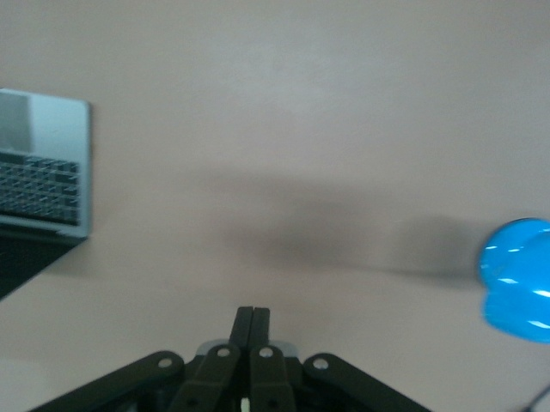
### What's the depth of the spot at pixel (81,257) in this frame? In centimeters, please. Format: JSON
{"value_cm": 54.8}

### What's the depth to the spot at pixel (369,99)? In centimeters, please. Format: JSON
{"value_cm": 47.6}

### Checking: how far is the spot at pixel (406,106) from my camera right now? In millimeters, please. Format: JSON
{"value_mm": 478}

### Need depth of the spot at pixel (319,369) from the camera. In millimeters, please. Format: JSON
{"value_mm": 106}

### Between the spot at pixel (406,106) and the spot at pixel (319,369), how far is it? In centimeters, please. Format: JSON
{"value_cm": 45.5}

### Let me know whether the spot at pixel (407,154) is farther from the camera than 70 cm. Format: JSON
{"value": false}

